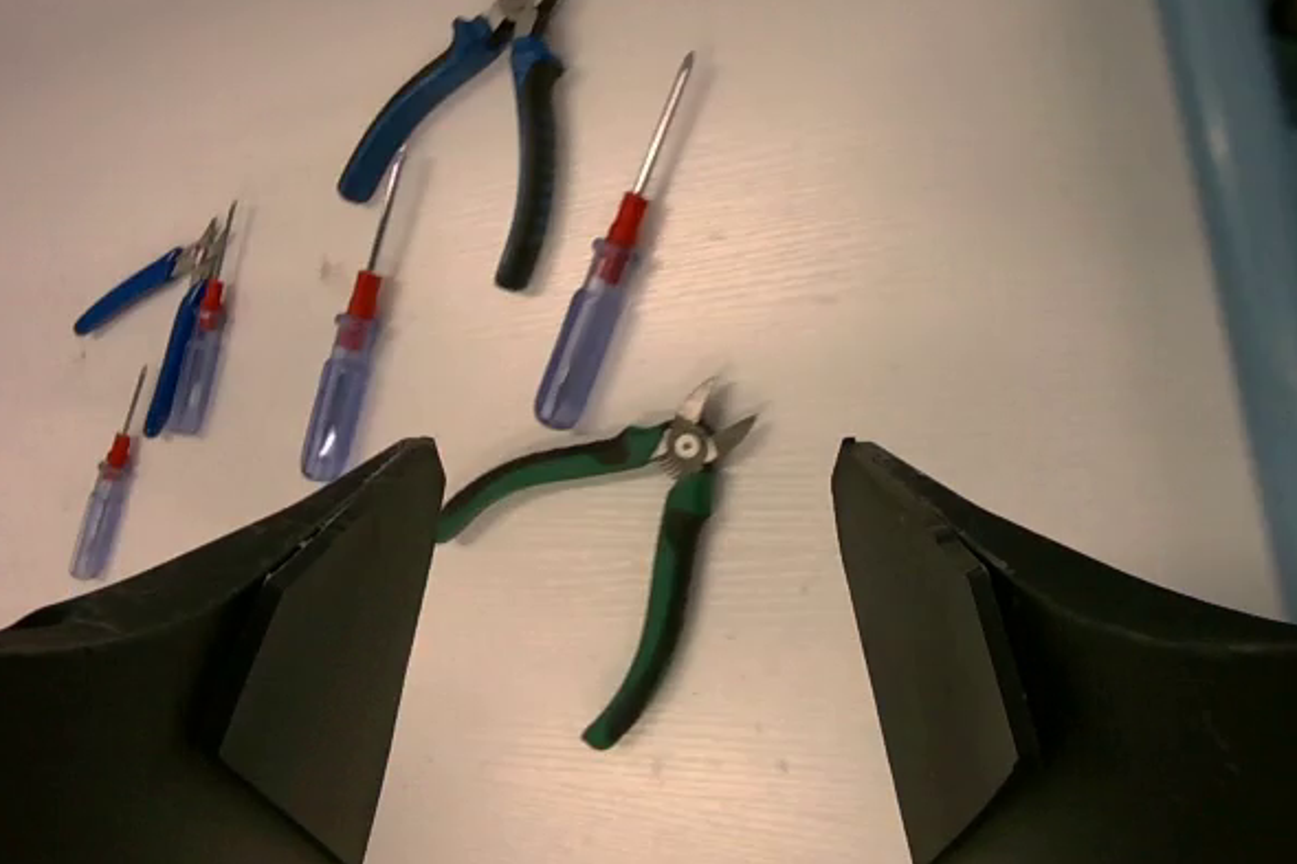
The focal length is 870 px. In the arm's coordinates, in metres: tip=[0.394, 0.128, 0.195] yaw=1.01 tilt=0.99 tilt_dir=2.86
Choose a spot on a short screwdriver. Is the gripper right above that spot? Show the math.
Short screwdriver: at (102, 484)
Where the gripper would land: (843, 429)
Error right in the image ≈ -0.403 m
Error up in the image ≈ -0.031 m
Image right, in the arm's axes = (cos(yaw), sin(yaw)) = (cos(1.01), sin(1.01)) = (0.532, 0.847)
Image up, in the arm's axes = (-sin(yaw), cos(yaw)) = (-0.847, 0.532)
Move = error right · image right + error up · image up = -0.403 · (0.532, 0.847) + (-0.031) · (-0.847, 0.532) = (-0.188, -0.358) m
New position = tip + move = (0.394, 0.128) + (-0.188, -0.358) = (0.206, -0.230) m
Length of the move = √((-0.188)² + (-0.358)²) = 0.404 m
Lined up (within 0.02 m)? 0.404 ≥ 0.02, so no
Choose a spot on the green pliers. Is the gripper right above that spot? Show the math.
Green pliers: at (673, 570)
Where the gripper would land: (843, 429)
Error right in the image ≈ -0.064 m
Error up in the image ≈ -0.053 m
Image right, in the arm's axes = (cos(yaw), sin(yaw)) = (cos(1.01), sin(1.01)) = (0.532, 0.847)
Image up, in the arm's axes = (-sin(yaw), cos(yaw)) = (-0.847, 0.532)
Move = error right · image right + error up · image up = -0.064 · (0.532, 0.847) + (-0.053) · (-0.847, 0.532) = (0.011, -0.082) m
New position = tip + move = (0.394, 0.128) + (0.011, -0.082) = (0.405, 0.046) m
Length of the move = √(0.011² + (-0.082)²) = 0.083 m
Lined up (within 0.02 m)? 0.083 ≥ 0.02, so no
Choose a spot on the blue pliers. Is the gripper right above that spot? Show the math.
Blue pliers: at (416, 104)
Where the gripper would land: (843, 429)
Error right in the image ≈ -0.189 m
Error up in the image ≈ 0.151 m
Image right, in the arm's axes = (cos(yaw), sin(yaw)) = (cos(1.01), sin(1.01)) = (0.532, 0.847)
Image up, in the arm's axes = (-sin(yaw), cos(yaw)) = (-0.847, 0.532)
Move = error right · image right + error up · image up = -0.189 · (0.532, 0.847) + 0.151 · (-0.847, 0.532) = (-0.228, -0.080) m
New position = tip + move = (0.394, 0.128) + (-0.228, -0.080) = (0.166, 0.048) m
Length of the move = √((-0.228)² + (-0.080)²) = 0.242 m
Lined up (within 0.02 m)? 0.242 ≥ 0.02, so no
